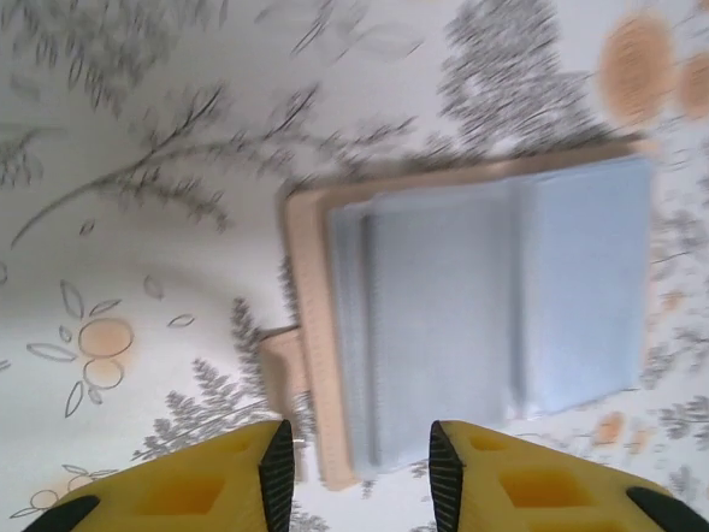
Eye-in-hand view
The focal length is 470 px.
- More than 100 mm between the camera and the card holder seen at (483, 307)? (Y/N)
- Y
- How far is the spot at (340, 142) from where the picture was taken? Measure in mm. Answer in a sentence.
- In camera coordinates, the spot at (340, 142) has a depth of 141 mm.
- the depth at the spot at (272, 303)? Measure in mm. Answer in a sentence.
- The spot at (272, 303) lies at roughly 142 mm from the camera.
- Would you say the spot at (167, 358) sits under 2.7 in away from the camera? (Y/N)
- N
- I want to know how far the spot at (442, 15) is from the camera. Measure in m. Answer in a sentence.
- The distance from the camera to the spot at (442, 15) is 0.146 m.
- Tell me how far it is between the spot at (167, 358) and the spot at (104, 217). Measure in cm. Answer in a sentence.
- The straight-line distance between the spot at (167, 358) and the spot at (104, 217) is 4.2 cm.
